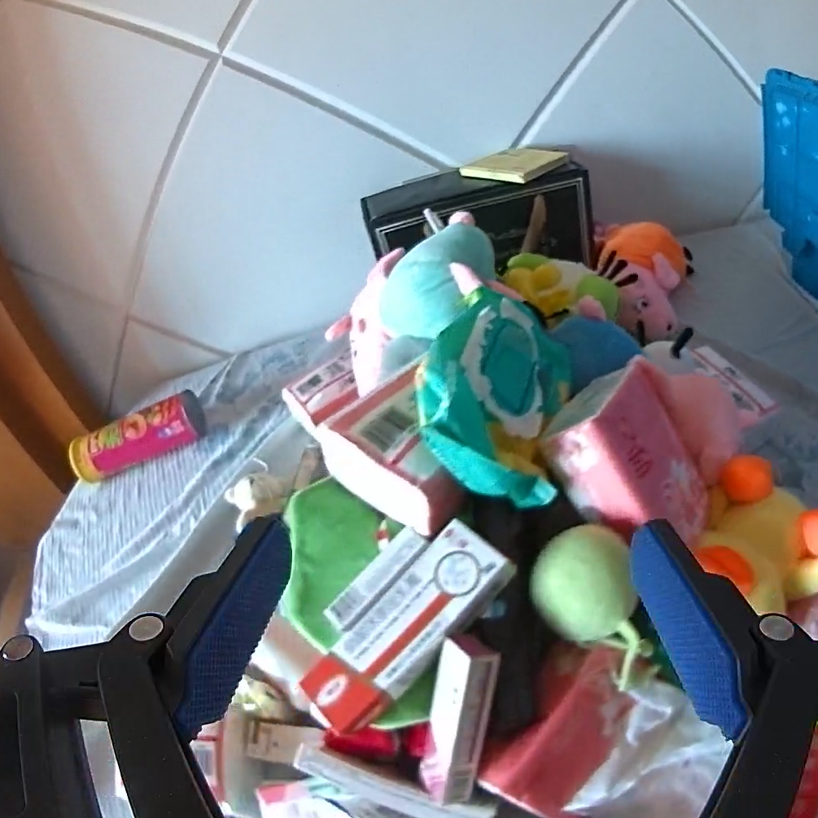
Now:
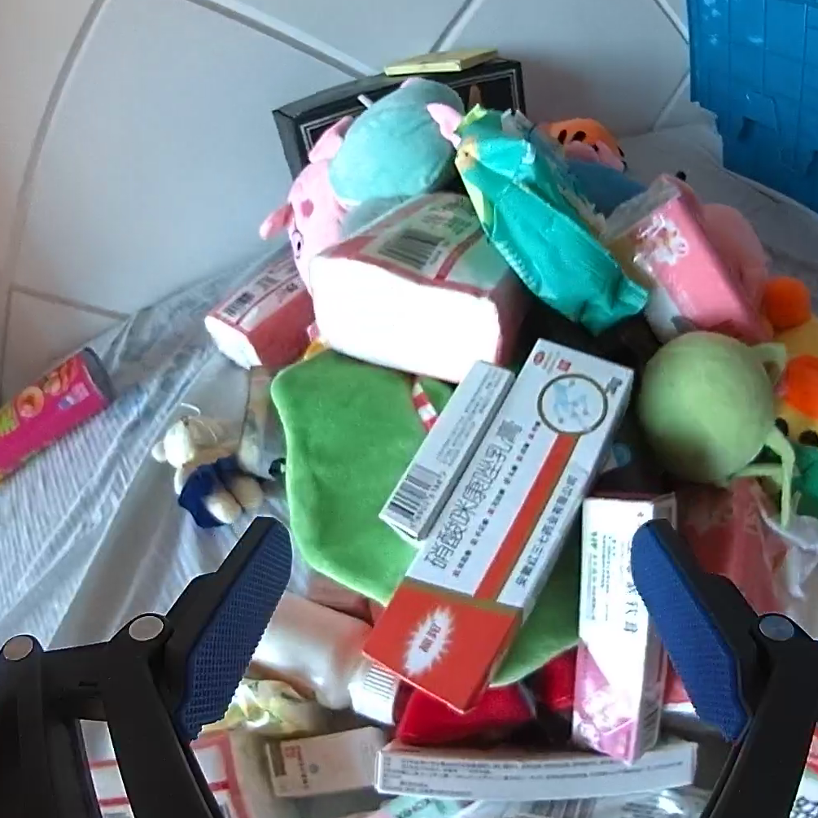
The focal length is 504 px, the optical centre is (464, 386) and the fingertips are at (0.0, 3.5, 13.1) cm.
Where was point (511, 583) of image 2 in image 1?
[383, 674]
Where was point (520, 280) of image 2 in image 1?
[450, 473]
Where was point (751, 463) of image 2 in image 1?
[606, 637]
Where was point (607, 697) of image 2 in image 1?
[435, 759]
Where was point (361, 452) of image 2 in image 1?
[335, 562]
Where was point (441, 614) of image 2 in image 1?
[342, 678]
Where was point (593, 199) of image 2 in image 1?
[568, 378]
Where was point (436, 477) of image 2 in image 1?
[361, 597]
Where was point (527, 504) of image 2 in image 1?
[406, 630]
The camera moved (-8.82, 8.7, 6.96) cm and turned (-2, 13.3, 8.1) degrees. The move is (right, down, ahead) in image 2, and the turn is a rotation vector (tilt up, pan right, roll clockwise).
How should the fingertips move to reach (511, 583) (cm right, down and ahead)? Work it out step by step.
Same point in image 1: (383, 674)
Lens distortion: significant, but it mostly cancels in the depth
Corrected for the turn = (383, 674) rotated by (2, -13.3, -8.1) degrees = (303, 684)
Parallax in x = 303 − 511 = -208 px
Pixels from centre = 303 − 464 = -161 px
Depth = (focal length × move right − pixels from centre × move ahead) / parallax = (504 × (-8.82) − (-161) × 6.96) / (-208) = (-4445.28 − (-1120.56)) / (-208) = -3324.72 / (-208) = 16.0 cm
Right of the camera ≈ 1.6 cm
Down from the camera ≈ 6.6 cm
From the fingertips = (right, down, depth) − fingertips = (1.6, 6.6, 16.0) − (0.0, 3.5, 13.1) = (1.6, 3.1, 2.9) cm
Is that point where the fingertips would close? no
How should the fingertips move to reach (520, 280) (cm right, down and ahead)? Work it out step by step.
Same point in image 1: (450, 473)
Lens distortion: small
Corrected for the turn = (450, 473) rotated by (2, -13.3, -8.1) degrees = (343, 467)
Parallax in y = 467 − 280 = 187 px
Pixels from centre = 467 − 386 = 81 px
Depth = (focal length × move down − pixels from centre × move ahead) / parallax = (504 × 8.7 − 81 × 6.96) / 187 = (4384.8 − 563.76) / 187 = 3821.04 / 187 = 20.4 cm
Right of the camera = (x − centre x) × depth / focal length = (520 − 464) × 20.4 / 504 = 2.3 cm
Down from the camera = (y − centre y) × depth / focal length = (280 − 386) × 20.4 / 504 = -4.3 cm
From the fingertips = (right, down, depth) − fingertips = (2.3, -4.3, 20.4) − (0.0, 3.5, 13.1) = (2.3, -7.8, 7.3) cm
Is that point where the fingertips would close? no
